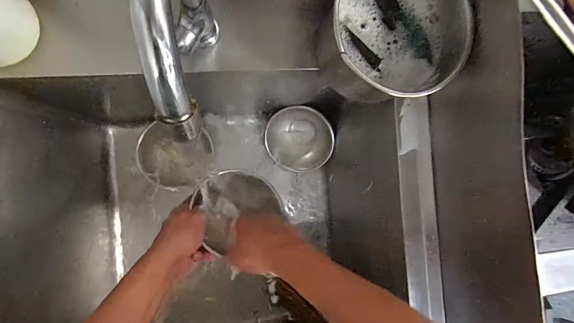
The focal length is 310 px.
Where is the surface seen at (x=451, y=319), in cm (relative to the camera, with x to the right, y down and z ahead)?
(22.2, 21.3, 41.9)

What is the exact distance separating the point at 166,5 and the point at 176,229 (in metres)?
0.353

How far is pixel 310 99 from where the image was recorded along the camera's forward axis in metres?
0.666

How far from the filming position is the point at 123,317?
344 mm

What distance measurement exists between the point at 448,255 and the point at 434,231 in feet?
0.112

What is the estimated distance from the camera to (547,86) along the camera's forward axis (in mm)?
369

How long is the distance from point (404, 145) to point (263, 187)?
25.3cm

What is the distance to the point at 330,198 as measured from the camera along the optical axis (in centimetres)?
76.9

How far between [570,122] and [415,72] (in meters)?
0.174

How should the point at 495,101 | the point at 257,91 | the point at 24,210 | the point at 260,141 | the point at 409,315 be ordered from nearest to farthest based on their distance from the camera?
the point at 409,315, the point at 495,101, the point at 24,210, the point at 257,91, the point at 260,141

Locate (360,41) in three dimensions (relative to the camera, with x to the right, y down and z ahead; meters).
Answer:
(0.086, -0.139, 0.362)

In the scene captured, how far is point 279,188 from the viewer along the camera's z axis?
2.488 ft

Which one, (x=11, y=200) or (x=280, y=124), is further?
(x=280, y=124)

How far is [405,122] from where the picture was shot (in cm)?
43.7

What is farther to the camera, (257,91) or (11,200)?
(257,91)

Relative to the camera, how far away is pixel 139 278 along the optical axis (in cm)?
37.7

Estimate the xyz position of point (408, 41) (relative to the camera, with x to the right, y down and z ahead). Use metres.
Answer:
(0.148, -0.145, 0.377)

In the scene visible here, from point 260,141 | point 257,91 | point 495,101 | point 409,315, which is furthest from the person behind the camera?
point 260,141

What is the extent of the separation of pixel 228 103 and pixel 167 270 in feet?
1.302

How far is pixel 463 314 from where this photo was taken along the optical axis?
40.0 centimetres

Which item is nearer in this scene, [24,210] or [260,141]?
[24,210]

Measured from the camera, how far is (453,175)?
16.16 inches

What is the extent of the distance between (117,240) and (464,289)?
66.9cm
